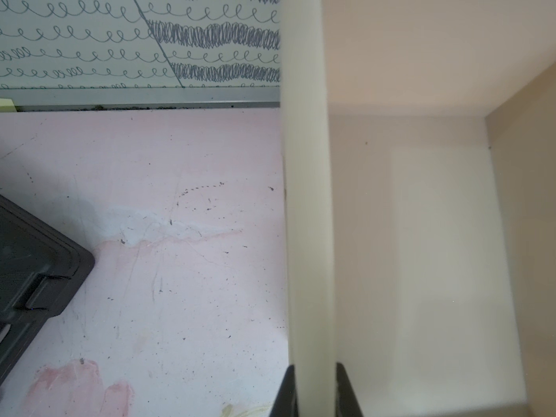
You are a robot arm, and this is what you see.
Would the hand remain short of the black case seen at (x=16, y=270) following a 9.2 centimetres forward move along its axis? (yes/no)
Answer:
Yes.
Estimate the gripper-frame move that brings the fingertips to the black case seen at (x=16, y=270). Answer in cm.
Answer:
26.8 centimetres to the left, 5.0 centimetres down and 13.6 centimetres forward.
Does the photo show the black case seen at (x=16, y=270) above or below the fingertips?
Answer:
Above.
